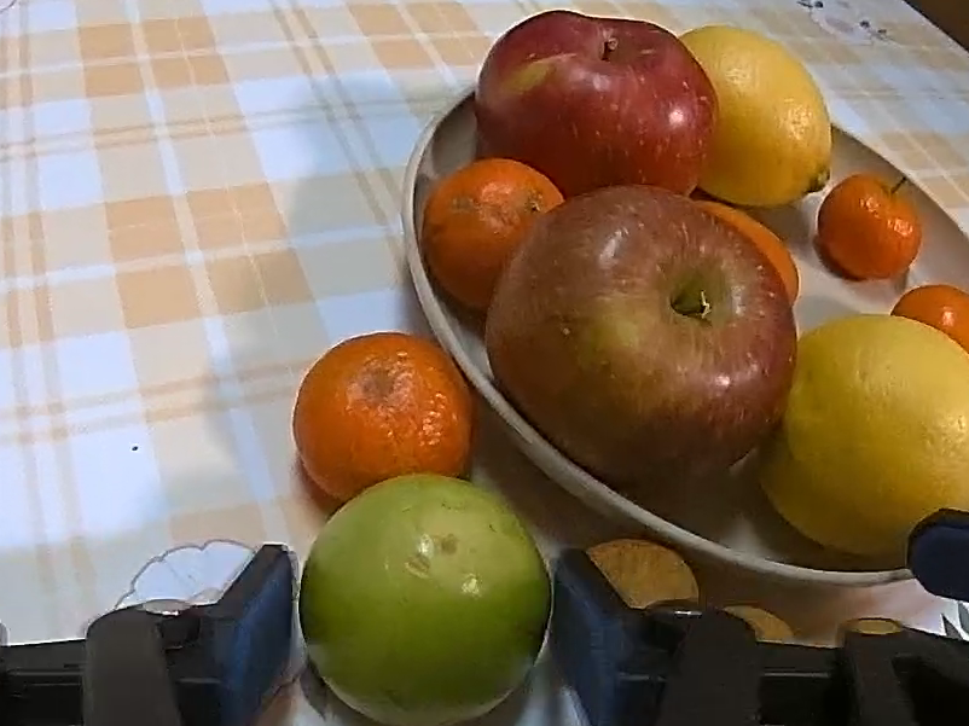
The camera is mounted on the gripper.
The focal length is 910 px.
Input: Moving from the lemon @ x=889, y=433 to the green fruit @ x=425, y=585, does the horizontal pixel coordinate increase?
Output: no
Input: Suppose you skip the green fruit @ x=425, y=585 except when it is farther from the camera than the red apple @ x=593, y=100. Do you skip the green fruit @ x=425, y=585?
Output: yes
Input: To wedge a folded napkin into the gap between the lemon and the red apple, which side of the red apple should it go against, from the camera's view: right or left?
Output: right
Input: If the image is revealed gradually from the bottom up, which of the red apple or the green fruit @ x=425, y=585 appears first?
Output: the green fruit
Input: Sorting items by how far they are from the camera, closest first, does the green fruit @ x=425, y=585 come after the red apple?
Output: no
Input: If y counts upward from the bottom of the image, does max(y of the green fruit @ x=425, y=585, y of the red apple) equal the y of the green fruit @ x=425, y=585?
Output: no
